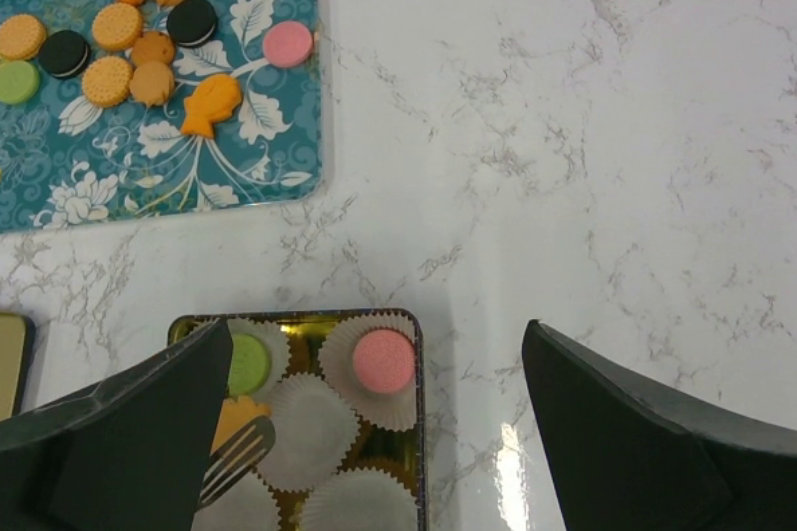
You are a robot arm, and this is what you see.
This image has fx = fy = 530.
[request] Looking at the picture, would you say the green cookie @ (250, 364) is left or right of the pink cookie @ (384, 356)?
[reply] Left
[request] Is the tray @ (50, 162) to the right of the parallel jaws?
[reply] No
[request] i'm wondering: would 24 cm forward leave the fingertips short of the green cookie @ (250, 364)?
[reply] No
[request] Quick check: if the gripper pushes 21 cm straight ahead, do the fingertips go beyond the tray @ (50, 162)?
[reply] No
